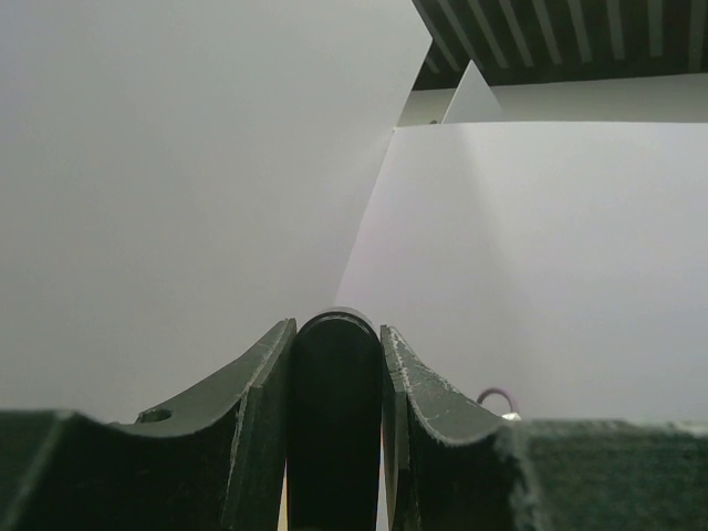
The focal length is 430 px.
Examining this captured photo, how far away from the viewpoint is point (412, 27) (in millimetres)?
1136

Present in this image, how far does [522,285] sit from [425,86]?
15.469ft

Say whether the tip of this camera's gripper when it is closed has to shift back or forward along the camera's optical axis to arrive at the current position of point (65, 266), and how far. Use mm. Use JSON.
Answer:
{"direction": "forward", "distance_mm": 466}

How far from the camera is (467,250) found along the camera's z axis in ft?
3.121

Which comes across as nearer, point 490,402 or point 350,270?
point 490,402

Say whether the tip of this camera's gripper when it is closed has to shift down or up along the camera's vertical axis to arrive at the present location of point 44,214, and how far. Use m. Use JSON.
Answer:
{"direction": "up", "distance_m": 0.099}

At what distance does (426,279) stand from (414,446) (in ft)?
3.010

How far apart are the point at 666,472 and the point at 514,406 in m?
0.846

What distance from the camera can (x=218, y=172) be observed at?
0.778m

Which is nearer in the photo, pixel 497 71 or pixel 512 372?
pixel 512 372

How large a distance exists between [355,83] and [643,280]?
0.729 m

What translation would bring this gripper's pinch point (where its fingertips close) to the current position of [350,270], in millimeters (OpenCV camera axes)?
(-20, -21, 954)

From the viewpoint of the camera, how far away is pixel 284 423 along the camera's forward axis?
0.126m

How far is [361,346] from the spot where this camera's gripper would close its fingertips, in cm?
2.7

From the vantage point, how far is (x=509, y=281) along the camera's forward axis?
881mm

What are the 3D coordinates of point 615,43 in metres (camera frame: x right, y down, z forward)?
(2.212, -1.958, 3.703)

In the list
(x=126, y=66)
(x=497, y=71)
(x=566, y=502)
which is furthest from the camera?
(x=497, y=71)

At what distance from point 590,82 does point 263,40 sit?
4.315 m

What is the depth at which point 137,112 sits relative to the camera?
65.4cm

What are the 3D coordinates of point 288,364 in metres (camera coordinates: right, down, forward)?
(-0.022, 0.029, 0.131)

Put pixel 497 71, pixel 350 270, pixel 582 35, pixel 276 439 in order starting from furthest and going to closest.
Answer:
pixel 497 71 > pixel 582 35 > pixel 350 270 > pixel 276 439

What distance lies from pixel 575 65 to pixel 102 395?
15.501 feet

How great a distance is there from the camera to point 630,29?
3560 mm

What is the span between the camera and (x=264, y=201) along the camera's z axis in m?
0.871

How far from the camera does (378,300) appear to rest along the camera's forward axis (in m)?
1.031

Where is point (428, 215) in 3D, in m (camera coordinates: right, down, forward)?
(0.162, -0.129, 1.033)
